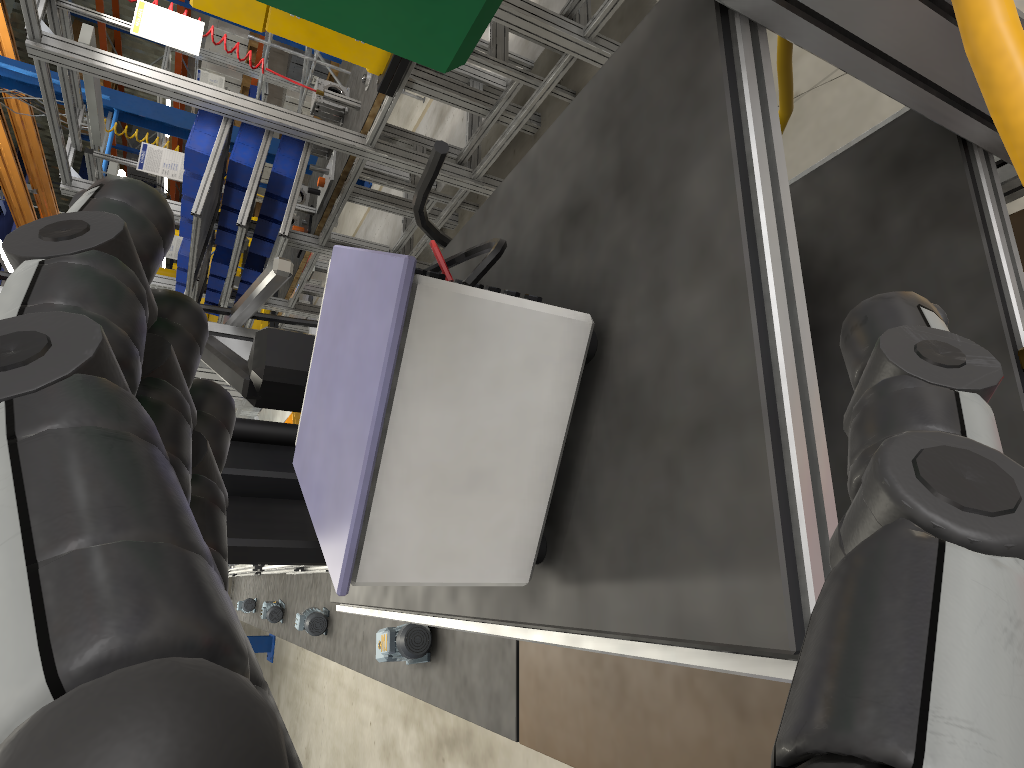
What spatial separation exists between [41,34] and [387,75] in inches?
59.02

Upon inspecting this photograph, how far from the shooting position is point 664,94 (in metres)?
0.465

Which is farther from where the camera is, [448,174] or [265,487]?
[448,174]

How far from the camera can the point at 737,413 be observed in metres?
0.361

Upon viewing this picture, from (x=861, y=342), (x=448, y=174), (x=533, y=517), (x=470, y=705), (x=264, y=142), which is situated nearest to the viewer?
(x=861, y=342)

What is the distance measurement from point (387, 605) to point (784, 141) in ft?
6.054

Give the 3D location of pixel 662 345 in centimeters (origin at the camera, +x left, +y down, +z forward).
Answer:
(-10.0, -2.6, 42.7)

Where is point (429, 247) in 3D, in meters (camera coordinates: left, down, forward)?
(0.649, -1.073, 5.036)

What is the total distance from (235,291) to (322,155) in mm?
1622

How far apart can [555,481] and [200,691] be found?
0.462 m

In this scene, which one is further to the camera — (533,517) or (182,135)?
(182,135)

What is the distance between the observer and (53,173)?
51.242ft

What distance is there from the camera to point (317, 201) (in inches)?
172.47

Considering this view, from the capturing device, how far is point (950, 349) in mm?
112

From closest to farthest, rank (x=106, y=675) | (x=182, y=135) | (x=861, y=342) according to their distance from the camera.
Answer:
(x=106, y=675) < (x=861, y=342) < (x=182, y=135)

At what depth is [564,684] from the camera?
3.944ft

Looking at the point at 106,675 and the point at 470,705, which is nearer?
the point at 106,675

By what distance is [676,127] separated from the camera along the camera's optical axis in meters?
0.447

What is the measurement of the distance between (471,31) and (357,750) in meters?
5.518

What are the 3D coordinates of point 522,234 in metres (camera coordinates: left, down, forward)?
(-0.011, -0.150, 0.644)

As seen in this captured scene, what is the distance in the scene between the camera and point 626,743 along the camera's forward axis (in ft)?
3.377

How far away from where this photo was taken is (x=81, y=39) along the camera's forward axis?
3.232 metres

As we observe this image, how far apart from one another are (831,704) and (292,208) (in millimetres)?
3526
